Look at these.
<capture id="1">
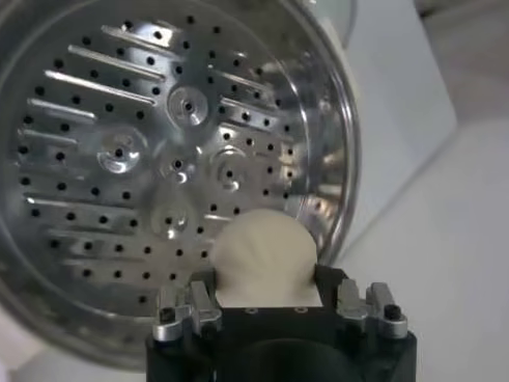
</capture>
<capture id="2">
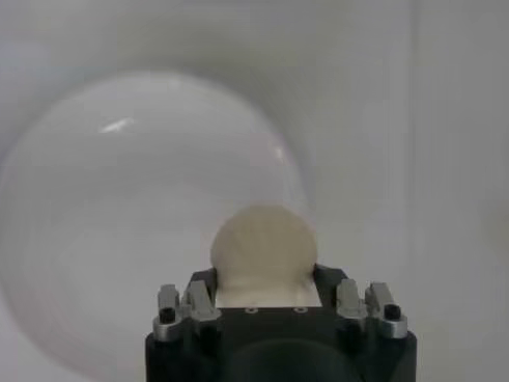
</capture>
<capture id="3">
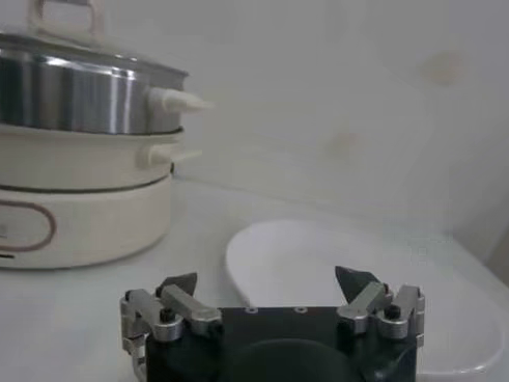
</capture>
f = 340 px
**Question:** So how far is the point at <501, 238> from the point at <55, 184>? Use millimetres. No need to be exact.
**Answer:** 804 millimetres

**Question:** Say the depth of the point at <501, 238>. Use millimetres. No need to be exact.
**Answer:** 702 millimetres

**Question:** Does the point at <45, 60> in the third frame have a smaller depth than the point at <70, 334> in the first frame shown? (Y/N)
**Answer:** N

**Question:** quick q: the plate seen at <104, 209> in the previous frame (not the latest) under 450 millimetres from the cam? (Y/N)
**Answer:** Y

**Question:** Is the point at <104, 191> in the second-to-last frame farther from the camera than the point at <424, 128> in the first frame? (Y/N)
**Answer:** N

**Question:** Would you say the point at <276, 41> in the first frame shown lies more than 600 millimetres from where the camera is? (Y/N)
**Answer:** N

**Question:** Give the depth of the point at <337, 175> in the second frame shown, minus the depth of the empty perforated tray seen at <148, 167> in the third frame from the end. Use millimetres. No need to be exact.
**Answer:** 147 millimetres

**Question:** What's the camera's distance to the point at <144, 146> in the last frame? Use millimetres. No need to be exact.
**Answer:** 363 millimetres

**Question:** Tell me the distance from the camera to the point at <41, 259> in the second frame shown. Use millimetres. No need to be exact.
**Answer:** 317 millimetres

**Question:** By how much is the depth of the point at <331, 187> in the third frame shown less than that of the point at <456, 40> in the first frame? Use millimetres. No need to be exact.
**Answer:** 314 millimetres

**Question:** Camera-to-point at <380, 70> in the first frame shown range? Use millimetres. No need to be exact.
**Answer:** 597 millimetres

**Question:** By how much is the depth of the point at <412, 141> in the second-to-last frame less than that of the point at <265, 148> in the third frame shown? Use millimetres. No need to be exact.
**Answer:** 252 millimetres

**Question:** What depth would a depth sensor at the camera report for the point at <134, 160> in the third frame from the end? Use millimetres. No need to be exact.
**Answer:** 291 millimetres

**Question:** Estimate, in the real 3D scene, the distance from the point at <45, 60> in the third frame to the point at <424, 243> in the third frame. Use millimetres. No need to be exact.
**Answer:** 637 millimetres

